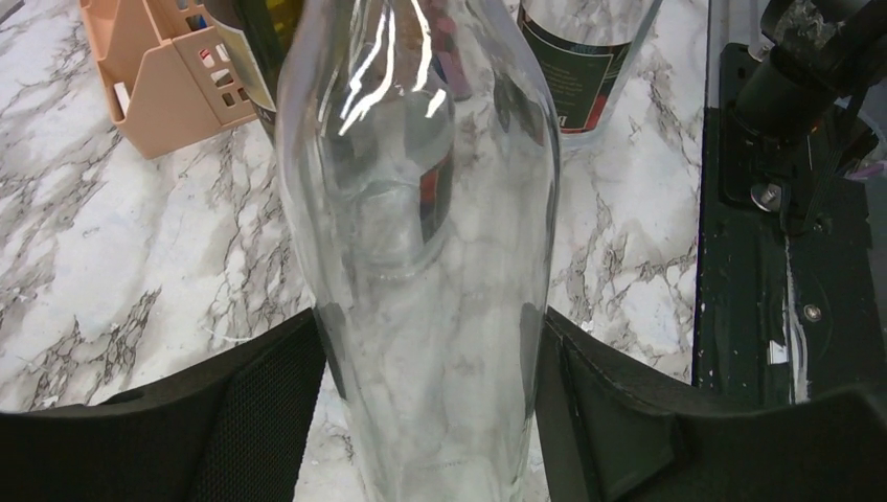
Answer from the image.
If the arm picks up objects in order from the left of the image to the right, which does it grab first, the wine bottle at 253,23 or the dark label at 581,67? The wine bottle
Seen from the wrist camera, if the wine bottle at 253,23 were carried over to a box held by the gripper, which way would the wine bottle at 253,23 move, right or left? Right
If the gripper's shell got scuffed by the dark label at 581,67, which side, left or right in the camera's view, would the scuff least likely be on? Left
